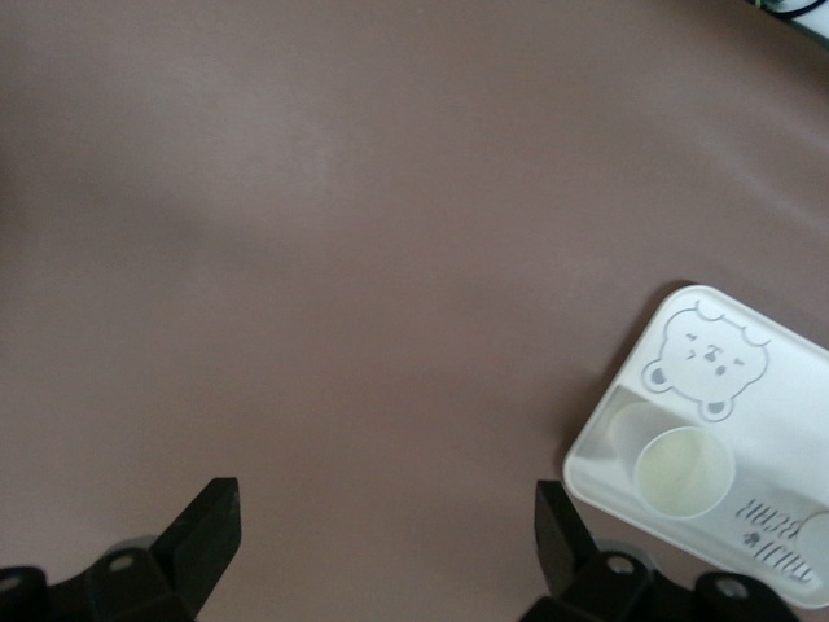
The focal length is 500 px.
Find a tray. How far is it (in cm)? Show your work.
Pixel: (723, 369)
Endpoints: (687, 550), (793, 333)
Apparent size = √((793 - 687)² + (550 - 333)²) = 242 px
Real size ≈ 22.7 cm
Distance from the camera = focal length · real size / apparent size = 500 · 22.7 / 242 = 46.9 cm
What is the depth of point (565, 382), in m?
0.454
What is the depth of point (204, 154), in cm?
41.9
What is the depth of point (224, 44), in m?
0.403
